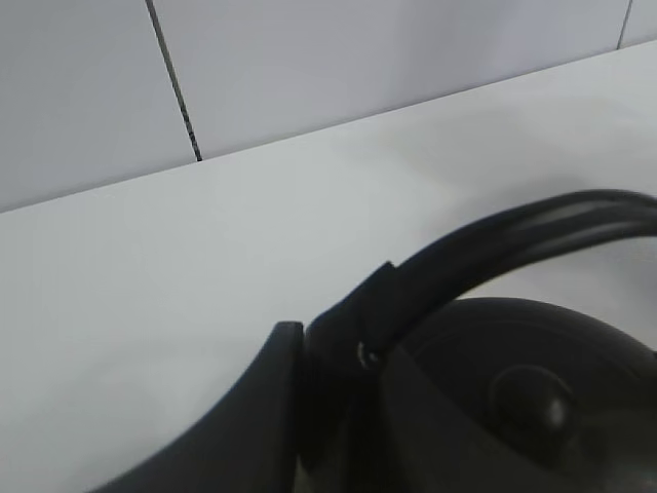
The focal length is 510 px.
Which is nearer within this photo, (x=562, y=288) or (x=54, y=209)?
(x=562, y=288)

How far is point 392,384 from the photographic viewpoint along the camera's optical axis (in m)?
0.09

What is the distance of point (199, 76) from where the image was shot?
38.7 centimetres

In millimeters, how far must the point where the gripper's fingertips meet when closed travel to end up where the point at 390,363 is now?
30

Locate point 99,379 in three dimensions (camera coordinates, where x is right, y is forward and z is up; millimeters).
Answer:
(-121, 272, -83)

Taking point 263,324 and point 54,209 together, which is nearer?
point 263,324

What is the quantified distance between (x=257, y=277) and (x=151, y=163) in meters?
0.17

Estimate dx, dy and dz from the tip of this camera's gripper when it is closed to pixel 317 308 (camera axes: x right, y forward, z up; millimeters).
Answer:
(-5, 172, -17)

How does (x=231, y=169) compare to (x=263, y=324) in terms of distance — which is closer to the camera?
(x=263, y=324)

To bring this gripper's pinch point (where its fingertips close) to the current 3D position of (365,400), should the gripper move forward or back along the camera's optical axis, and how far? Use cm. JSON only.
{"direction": "back", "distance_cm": 2.6}

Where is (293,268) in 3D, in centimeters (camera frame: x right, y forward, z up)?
(-2.1, 31.9, -2.8)

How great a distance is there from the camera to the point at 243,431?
0.07 m

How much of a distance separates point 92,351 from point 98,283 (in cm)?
5.6

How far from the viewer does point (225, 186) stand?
39.7 centimetres

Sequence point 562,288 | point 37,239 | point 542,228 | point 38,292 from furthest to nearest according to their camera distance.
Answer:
point 37,239 > point 38,292 > point 562,288 > point 542,228

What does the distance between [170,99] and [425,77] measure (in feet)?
0.73

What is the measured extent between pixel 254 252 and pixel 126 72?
163 mm

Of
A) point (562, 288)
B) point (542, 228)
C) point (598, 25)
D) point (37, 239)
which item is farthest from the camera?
point (598, 25)

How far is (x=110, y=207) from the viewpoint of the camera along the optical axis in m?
0.39

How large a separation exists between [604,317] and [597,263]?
1.60 inches

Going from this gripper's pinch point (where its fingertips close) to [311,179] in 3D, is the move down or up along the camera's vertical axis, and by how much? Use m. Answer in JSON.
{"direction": "up", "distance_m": 0.067}

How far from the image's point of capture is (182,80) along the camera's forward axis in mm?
385

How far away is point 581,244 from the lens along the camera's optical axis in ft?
0.30

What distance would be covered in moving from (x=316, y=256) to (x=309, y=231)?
2.5cm

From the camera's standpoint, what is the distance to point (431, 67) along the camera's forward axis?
1.492 feet

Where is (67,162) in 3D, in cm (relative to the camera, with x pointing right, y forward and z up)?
(-20.1, 39.7, 4.8)

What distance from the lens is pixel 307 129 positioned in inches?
17.80
